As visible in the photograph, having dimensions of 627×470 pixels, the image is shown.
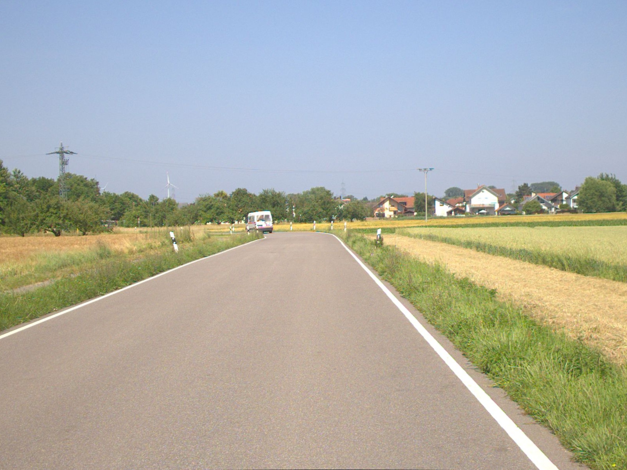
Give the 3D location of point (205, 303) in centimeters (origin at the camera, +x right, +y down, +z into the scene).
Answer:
(-181, 114, 2243)

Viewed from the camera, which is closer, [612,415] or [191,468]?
[191,468]

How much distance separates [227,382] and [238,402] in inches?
48.6

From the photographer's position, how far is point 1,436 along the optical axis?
30.5 feet

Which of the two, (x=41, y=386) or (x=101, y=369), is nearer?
(x=41, y=386)

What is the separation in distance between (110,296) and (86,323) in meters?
6.87

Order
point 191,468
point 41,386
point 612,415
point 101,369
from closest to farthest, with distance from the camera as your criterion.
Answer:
point 191,468 → point 612,415 → point 41,386 → point 101,369

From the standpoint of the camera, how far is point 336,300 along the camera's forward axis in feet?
74.4

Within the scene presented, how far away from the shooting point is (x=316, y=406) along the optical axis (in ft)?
34.3

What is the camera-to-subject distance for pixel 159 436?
29.7ft

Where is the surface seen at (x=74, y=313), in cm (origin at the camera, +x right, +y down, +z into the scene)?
(-388, 126, 2186)

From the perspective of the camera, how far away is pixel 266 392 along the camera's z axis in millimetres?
11255

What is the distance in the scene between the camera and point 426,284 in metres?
24.0

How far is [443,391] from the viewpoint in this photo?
11.4m

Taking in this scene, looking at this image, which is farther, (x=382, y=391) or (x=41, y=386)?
(x=41, y=386)

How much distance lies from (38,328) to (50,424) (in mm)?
9253

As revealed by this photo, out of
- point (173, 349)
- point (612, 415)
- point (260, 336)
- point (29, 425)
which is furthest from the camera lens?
point (260, 336)

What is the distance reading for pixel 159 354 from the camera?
14.4m

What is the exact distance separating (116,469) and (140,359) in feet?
20.1

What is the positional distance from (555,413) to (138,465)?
10.6 ft

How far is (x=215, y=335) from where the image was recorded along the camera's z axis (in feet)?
53.9

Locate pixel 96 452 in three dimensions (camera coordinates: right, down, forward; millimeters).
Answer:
(-1387, 1378, 8591)

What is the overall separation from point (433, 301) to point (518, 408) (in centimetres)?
1081
